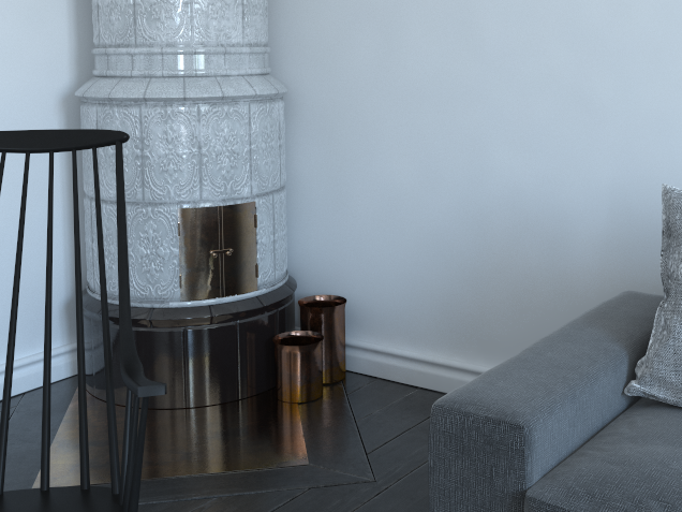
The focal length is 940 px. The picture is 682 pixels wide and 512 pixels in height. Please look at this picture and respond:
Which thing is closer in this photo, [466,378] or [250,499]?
[250,499]

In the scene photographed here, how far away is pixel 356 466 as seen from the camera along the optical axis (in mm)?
2780

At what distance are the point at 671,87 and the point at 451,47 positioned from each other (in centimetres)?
76

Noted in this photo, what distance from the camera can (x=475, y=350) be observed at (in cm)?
322

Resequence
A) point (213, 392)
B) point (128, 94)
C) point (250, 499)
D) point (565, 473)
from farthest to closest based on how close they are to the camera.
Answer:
point (213, 392) → point (128, 94) → point (250, 499) → point (565, 473)

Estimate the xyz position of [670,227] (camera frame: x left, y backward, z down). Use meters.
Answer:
(-0.77, -2.17, -0.07)

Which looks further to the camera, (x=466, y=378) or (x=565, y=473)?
(x=466, y=378)

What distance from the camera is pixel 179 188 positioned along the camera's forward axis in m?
3.12

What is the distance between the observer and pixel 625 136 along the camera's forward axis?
274 cm

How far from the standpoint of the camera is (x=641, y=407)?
215 centimetres

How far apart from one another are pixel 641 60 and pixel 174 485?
1.78 m

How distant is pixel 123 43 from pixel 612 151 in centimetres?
161

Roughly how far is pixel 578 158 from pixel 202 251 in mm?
1262

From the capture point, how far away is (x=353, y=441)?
2944 mm

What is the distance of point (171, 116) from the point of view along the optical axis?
307cm

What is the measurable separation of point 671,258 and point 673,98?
688 millimetres

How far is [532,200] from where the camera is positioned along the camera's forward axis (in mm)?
2974

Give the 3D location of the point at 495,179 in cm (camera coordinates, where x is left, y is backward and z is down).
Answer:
(-50, -304, -25)

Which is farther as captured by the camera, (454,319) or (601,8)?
(454,319)

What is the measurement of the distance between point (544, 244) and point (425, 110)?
24.0 inches

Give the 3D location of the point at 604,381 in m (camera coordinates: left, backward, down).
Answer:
(-0.57, -2.07, 0.27)

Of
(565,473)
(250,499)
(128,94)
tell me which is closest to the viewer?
(565,473)

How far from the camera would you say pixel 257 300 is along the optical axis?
10.8ft
